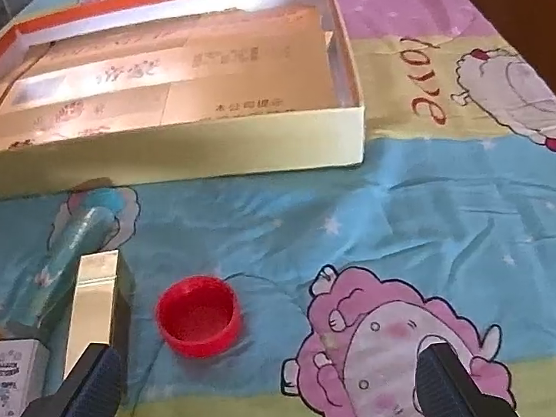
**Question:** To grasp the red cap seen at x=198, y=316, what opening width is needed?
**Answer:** To fit around the red cap seen at x=198, y=316, the fingers should spread 3.0 centimeters.

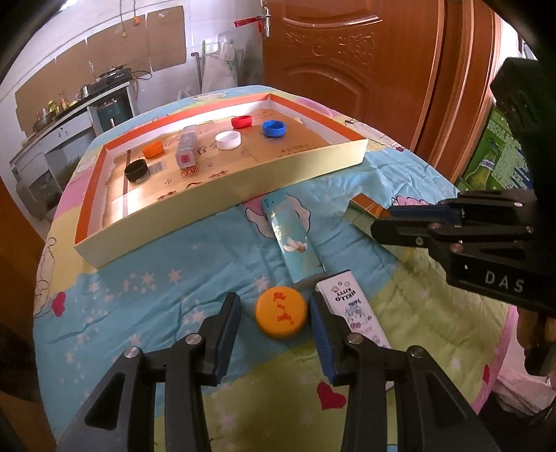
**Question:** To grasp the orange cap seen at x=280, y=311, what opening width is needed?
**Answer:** To fit around the orange cap seen at x=280, y=311, the fingers should spread 2.8 centimeters.

